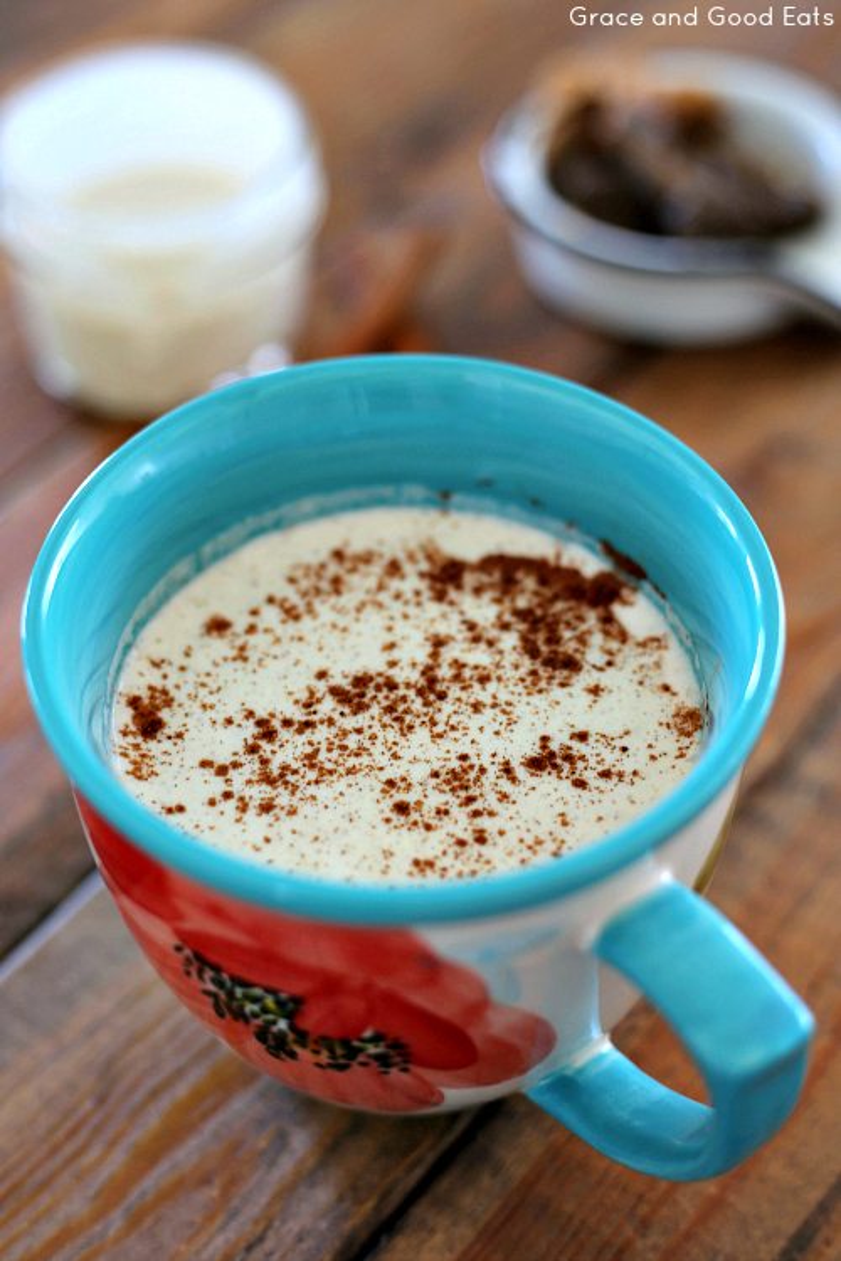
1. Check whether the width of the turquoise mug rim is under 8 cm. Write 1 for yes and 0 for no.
0
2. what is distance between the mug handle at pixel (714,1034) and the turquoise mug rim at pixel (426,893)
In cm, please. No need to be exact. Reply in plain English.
roughly 5 cm
